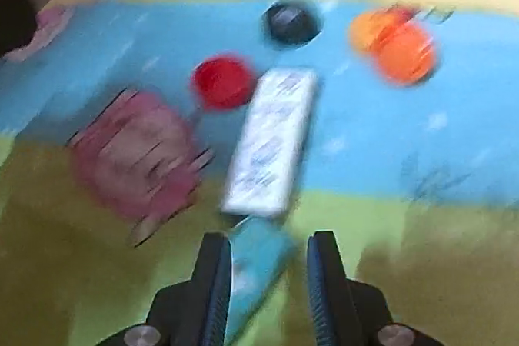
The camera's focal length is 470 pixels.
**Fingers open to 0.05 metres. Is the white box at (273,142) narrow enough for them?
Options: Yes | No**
Yes

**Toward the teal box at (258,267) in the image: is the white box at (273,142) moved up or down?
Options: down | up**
down

